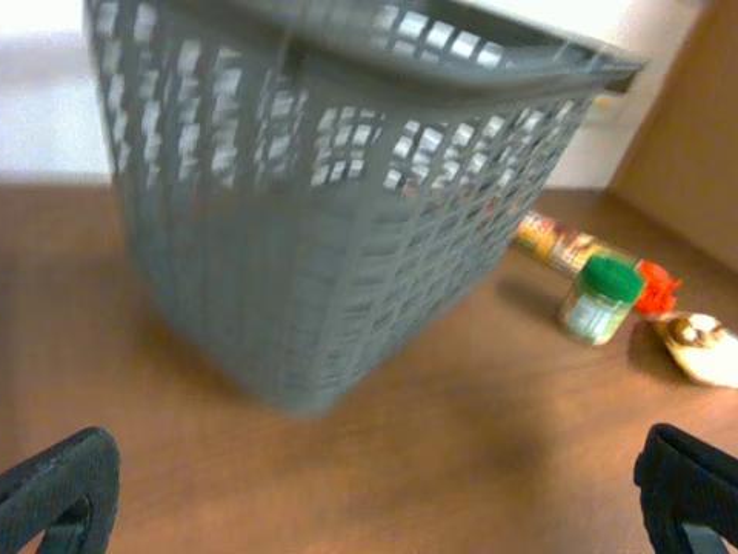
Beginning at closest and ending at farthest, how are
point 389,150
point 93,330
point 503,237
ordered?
point 389,150 < point 93,330 < point 503,237

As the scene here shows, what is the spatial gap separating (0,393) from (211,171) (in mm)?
215

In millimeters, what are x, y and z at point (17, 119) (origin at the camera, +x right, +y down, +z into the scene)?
(-355, -160, 522)

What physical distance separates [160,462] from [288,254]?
16.9 cm

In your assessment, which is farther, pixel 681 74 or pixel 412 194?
pixel 681 74

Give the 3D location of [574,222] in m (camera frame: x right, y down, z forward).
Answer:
(0.357, -0.095, 0.848)

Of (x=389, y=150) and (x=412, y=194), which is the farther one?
(x=412, y=194)

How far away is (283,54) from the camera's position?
20.4 cm

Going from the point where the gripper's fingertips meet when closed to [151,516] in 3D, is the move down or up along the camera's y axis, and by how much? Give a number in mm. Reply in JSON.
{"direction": "down", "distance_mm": 106}

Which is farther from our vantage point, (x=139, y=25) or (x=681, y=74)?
(x=681, y=74)

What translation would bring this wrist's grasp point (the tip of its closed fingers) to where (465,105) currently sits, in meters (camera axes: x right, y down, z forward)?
(0.036, -0.106, 0.111)

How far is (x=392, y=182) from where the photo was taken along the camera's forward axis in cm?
23.5

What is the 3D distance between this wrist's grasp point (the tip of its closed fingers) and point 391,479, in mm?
283

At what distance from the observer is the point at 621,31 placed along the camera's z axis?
31.63 inches

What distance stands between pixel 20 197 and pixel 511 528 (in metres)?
0.548

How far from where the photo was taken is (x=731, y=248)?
0.875 m

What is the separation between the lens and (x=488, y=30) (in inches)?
21.32

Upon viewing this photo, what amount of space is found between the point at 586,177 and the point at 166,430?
3.071 ft

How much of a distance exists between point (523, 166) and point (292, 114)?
20.6cm

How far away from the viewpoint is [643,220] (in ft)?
3.129

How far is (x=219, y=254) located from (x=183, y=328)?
12.0 cm

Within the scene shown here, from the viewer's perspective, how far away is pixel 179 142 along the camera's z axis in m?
0.285

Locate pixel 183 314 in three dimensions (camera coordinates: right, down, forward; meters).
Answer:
(-0.143, 0.029, 0.394)

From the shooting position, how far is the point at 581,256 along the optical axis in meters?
0.670

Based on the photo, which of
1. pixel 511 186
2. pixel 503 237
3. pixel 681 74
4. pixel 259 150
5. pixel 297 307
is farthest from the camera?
pixel 681 74

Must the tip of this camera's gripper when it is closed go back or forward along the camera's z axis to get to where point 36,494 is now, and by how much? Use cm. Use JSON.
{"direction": "back", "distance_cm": 2.5}

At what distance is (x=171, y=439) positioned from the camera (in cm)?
34.2
